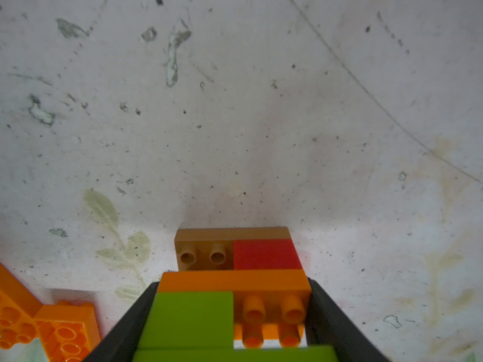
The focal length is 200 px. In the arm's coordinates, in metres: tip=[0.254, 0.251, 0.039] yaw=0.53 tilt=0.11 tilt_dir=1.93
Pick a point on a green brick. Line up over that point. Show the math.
Green brick: pixel (190, 318)
Spot straight below the gripper: (232, 292)
Offset right in the image ~ -0.015 m
Offset up in the image ~ 0.011 m (measured parallel to the ground, though from here the point appears below the landing spot)
Image right, in the arm's axes = (cos(yaw), sin(yaw)) = (cos(0.53), sin(0.53)) = (0.863, 0.506)
Image up, in the arm's axes = (-sin(yaw), cos(yaw)) = (-0.506, 0.863)
Move = offset right * image right + offset up * image up = -0.015 * (0.863, 0.506) + 0.011 * (-0.506, 0.863) = (-0.019, 0.002) m
New position = tip + move = (0.254, 0.251) + (-0.019, 0.002) = (0.235, 0.253) m
Distance to move = sqrt((-0.019)**2 + 0.002**2) = 0.019 m
Already lined up (within 0.02 m)? 0.019 < 0.02, so yes
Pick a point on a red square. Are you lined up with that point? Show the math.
Red square: pixel (256, 254)
Spot straight below the gripper: (232, 292)
Offset right in the image ~ 0.012 m
Offset up in the image ~ 0.010 m
Image right, in the arm's axes = (cos(yaw), sin(yaw)) = (cos(0.53), sin(0.53)) = (0.863, 0.506)
Image up, in the arm's axes = (-sin(yaw), cos(yaw)) = (-0.506, 0.863)
Move = offset right * image right + offset up * image up = 0.012 * (0.863, 0.506) + 0.010 * (-0.506, 0.863) = (0.005, 0.015) m
New position = tip + move = (0.254, 0.251) + (0.005, 0.015) = (0.259, 0.266) m
Distance to move = sqrt(0.005**2 + 0.015**2) = 0.016 m
Lined up (within 0.02 m)? 0.016 < 0.02, so yes
